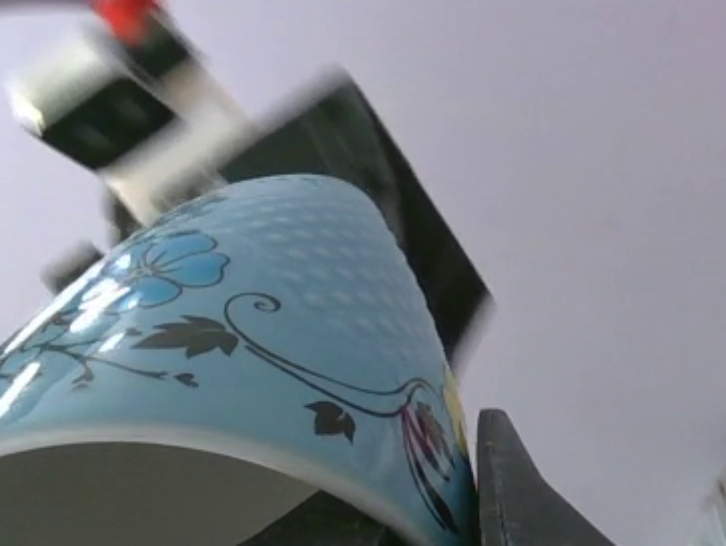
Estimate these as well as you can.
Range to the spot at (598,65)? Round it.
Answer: 65 centimetres
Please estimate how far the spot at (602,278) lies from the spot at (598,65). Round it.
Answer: 20 centimetres
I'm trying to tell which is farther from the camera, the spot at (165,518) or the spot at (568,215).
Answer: The spot at (568,215)
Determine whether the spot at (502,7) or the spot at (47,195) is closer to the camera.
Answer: The spot at (502,7)
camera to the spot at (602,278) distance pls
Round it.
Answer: 74 centimetres
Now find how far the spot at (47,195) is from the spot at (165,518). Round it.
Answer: 71 centimetres
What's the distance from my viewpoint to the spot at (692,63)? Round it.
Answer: 64 centimetres
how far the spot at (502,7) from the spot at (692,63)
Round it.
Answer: 17 centimetres
